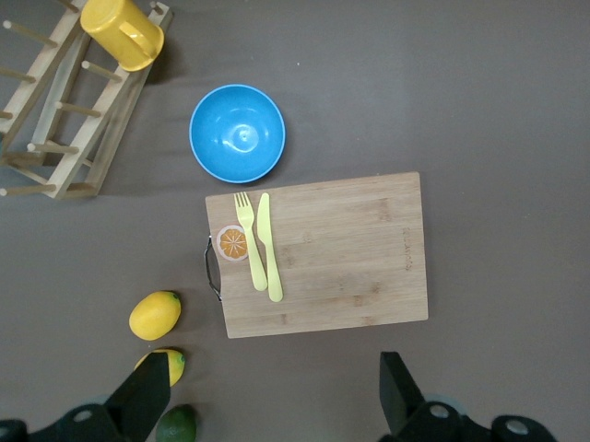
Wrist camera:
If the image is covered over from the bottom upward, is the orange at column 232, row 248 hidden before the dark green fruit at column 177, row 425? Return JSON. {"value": "no"}
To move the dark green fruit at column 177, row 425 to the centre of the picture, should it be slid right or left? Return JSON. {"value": "right"}
